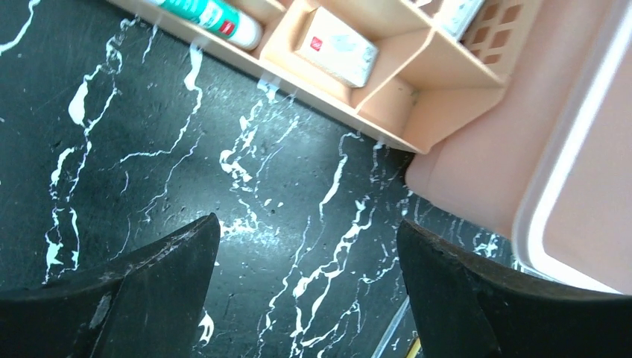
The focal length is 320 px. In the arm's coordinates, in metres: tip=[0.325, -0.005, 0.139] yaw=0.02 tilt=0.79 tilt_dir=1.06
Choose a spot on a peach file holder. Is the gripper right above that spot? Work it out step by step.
Peach file holder: pixel (435, 86)
Where the gripper would land: (239, 176)
Error right in the picture: about 0.168 m
Error up in the picture: about 0.073 m
Picture right, in the arm's axes = (cos(yaw), sin(yaw)) = (cos(0.02), sin(0.02)) = (1.000, 0.020)
Picture up, in the arm's axes = (-sin(yaw), cos(yaw)) = (-0.020, 1.000)
Move = error right * picture right + error up * picture up = 0.168 * (1.000, 0.020) + 0.073 * (-0.020, 1.000) = (0.167, 0.076) m
Target = tip + move = (0.325, -0.005) + (0.167, 0.076) = (0.492, 0.071) m
Distance to move = sqrt(0.167^2 + 0.076^2) = 0.183 m
Lined up (within 0.02 m)? 0.183 >= 0.02, so no
